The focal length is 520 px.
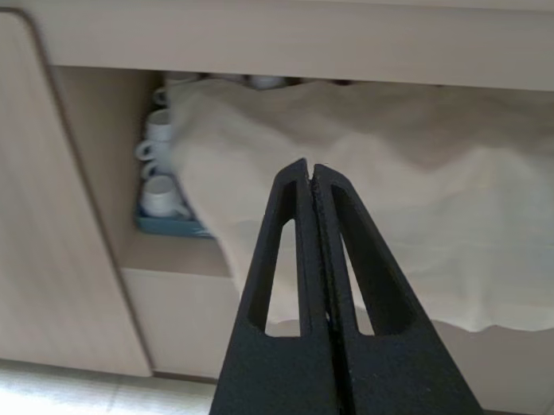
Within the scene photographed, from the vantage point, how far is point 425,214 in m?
0.807

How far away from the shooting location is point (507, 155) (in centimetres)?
76.5

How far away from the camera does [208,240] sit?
3.019 feet

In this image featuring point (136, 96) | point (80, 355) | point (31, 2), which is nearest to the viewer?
point (31, 2)

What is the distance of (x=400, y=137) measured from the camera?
2.626 ft

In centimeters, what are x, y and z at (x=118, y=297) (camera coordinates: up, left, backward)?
(-16.0, 28.2, -92.0)

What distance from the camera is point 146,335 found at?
1.031 metres

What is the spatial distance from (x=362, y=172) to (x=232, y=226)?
0.751 feet

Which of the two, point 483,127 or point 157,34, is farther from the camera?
point 483,127

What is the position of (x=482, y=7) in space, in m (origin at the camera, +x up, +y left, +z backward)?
(0.194, -0.199, -0.504)

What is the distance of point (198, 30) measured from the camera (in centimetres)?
55.8

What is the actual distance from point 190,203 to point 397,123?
0.356 meters

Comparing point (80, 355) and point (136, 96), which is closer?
point (136, 96)

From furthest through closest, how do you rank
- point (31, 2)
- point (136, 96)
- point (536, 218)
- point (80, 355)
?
point (80, 355) > point (136, 96) > point (536, 218) > point (31, 2)

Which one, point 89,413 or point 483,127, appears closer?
point 483,127

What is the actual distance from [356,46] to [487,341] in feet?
1.979

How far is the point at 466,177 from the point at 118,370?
81.4 centimetres

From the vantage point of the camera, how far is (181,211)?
2.993 feet

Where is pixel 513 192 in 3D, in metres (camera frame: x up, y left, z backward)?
(0.022, -0.351, -0.779)

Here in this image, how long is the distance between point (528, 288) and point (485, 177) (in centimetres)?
19.6

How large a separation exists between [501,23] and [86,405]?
3.519 ft

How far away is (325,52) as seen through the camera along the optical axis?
55.9cm

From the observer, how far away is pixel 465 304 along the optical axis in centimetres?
82.4
